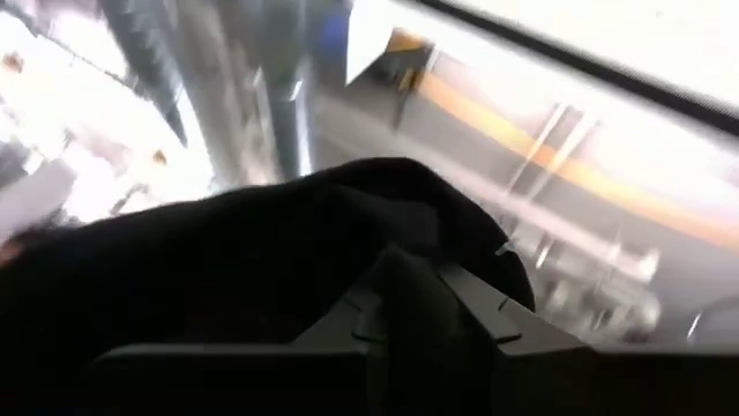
the spot at [493, 387] camera range ... 6.0 cm
the spot at [456, 289] distance from lens ... 7.9 cm
the spot at [117, 393] observed depth ... 3.3 cm
measured depth of the spot at [514, 339] ... 6.0 cm
the spot at [463, 284] camera distance ... 8.1 cm
camera range to the spot at [505, 388] ... 5.6 cm
measured depth of the spot at [154, 357] ... 3.3 cm
